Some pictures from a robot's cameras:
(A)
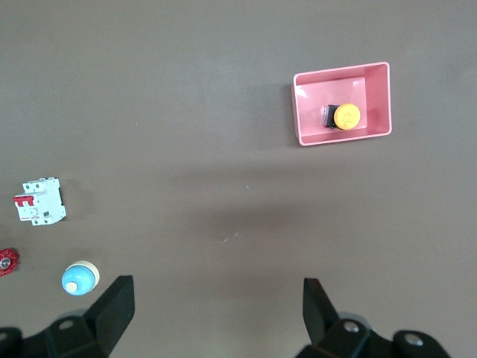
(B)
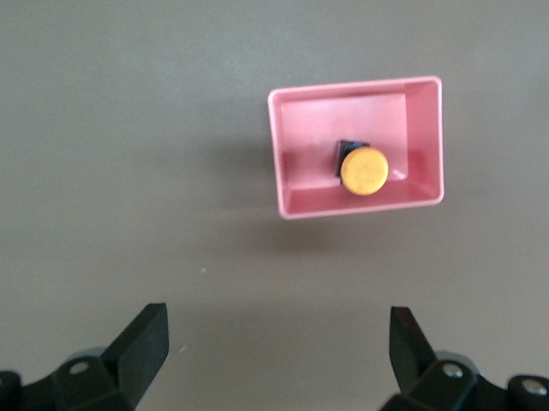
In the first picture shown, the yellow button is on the right.
